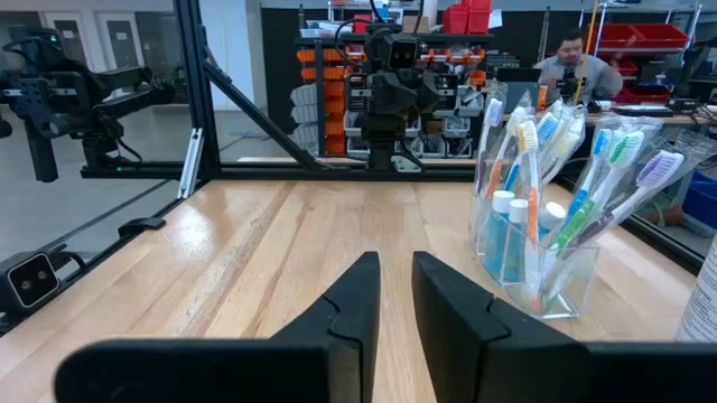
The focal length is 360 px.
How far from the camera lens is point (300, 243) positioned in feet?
1.635

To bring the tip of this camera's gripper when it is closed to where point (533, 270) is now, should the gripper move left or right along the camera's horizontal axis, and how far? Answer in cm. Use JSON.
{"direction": "right", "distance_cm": 15.7}

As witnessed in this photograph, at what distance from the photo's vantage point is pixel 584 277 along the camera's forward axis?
1.143 feet

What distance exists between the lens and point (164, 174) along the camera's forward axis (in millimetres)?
753

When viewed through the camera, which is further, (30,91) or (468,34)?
(468,34)

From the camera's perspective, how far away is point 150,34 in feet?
13.399

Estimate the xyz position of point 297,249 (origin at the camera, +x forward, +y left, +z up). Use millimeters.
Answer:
(485, 83, -61)

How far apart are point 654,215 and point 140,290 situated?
311.3 centimetres

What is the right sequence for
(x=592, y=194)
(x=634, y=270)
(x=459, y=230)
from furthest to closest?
1. (x=459, y=230)
2. (x=634, y=270)
3. (x=592, y=194)

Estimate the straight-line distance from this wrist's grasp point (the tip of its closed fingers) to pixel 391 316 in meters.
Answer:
0.268

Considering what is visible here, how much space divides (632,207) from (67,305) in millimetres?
564

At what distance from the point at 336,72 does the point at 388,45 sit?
234.5cm

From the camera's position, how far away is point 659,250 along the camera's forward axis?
47.6 cm

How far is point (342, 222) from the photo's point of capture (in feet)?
1.852

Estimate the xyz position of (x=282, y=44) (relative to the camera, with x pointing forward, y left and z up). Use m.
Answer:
(3.980, 0.849, 1.750)

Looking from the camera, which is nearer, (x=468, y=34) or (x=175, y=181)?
(x=175, y=181)

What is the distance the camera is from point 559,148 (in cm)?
37.3

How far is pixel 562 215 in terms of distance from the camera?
37.7cm

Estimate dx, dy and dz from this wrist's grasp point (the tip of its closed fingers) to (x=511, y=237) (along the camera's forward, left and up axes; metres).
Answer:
(0.273, -0.149, -0.018)

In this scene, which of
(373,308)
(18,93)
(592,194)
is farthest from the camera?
(18,93)

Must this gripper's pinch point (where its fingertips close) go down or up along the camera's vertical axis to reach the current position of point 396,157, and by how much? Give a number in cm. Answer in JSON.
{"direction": "up", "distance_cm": 11.6}

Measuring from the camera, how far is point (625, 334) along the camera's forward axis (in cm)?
33.4

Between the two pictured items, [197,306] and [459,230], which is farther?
[459,230]

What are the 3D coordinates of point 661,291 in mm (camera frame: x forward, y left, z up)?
(394, -331, -97)

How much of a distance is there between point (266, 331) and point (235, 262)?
0.459 feet

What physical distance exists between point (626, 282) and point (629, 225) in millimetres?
171
